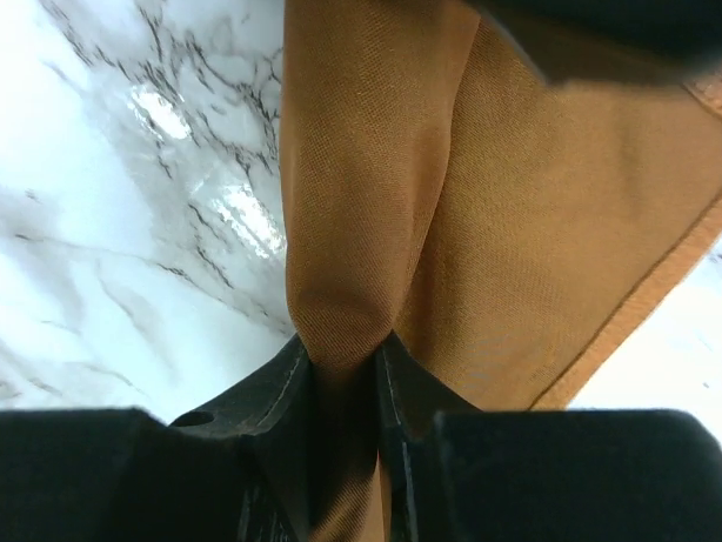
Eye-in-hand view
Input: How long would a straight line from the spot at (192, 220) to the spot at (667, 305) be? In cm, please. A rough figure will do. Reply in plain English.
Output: About 16 centimetres apart.
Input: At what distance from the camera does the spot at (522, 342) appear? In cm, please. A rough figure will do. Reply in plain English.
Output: About 15 centimetres.
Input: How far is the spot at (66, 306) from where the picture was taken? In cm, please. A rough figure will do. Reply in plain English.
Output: Around 16 centimetres.
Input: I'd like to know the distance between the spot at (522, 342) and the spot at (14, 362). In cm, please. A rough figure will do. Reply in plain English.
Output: It's about 18 centimetres.
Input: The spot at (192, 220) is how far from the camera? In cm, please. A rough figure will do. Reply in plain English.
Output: Around 15 centimetres.
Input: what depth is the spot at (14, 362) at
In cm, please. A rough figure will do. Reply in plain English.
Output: 16 centimetres from the camera.
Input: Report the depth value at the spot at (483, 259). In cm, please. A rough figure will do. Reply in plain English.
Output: The spot at (483, 259) sits about 14 centimetres away.
